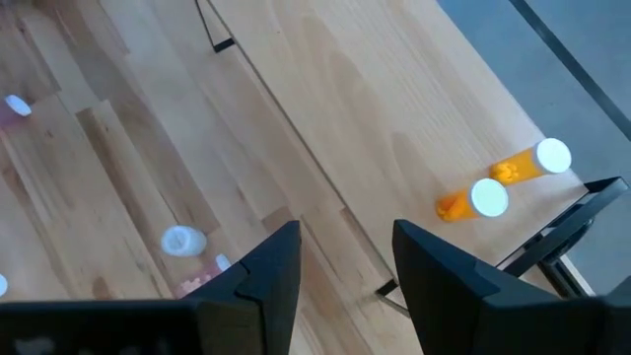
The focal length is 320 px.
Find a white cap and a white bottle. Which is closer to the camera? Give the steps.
White cap: at (487, 192), depth ≈ 21.8 cm
White bottle: at (184, 242), depth ≈ 33.6 cm
Depths: 21.8 < 33.6
Answer: white cap
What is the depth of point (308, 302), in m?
0.39
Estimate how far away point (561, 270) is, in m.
0.41
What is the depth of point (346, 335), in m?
0.39
